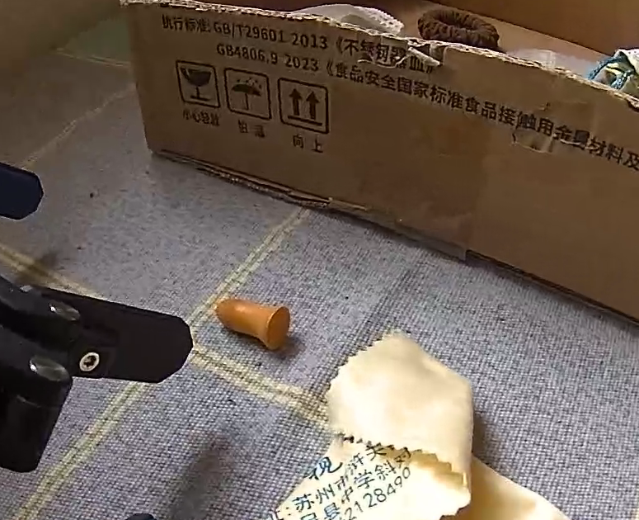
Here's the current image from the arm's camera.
Input: How far away from the viewer does the orange earplug at pixel (x=256, y=320) sit, in centimetres?
Output: Close to 18.4 centimeters.
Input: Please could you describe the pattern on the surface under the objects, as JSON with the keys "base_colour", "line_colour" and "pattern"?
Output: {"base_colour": "grey", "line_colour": "pale yellow", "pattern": "crossing lines"}
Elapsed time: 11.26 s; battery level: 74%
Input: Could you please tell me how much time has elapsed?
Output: The elapsed time is 11.26 seconds.
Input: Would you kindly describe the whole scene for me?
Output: A small orange object lies on a grey cloth-like surface, with a cream cloth printed with blue characters in front of it. Behind them is an open box with Chinese text and handling symbols on its side, holding a few items. Black gripper parts reach in from the left.
Input: Please estimate how far the orange earplug at pixel (x=256, y=320) lies from the cardboard box at pixel (x=463, y=162). Report lengths in centimetres.
Output: Best guess: 8.2 centimeters.
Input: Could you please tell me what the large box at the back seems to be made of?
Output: Brown corrugated cardboard.
